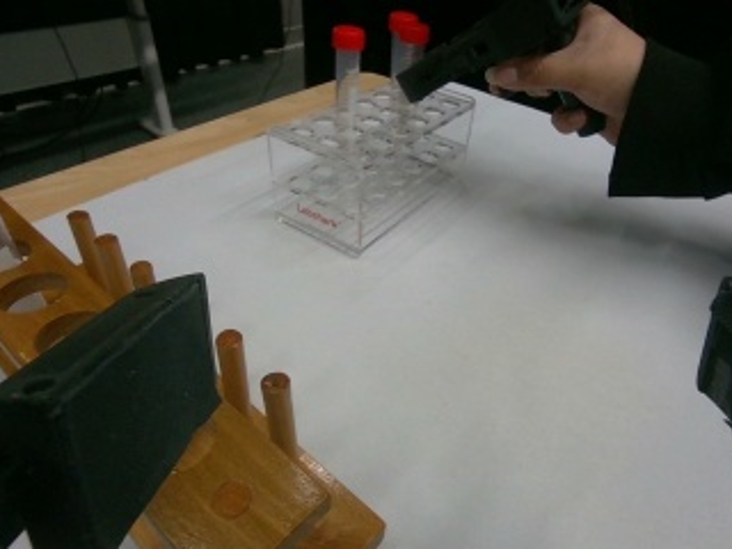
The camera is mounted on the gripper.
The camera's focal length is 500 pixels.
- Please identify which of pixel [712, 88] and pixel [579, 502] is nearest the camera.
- pixel [579, 502]
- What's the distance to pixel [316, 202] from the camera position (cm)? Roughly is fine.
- about 37 centimetres
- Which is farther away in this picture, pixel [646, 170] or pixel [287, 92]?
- pixel [287, 92]
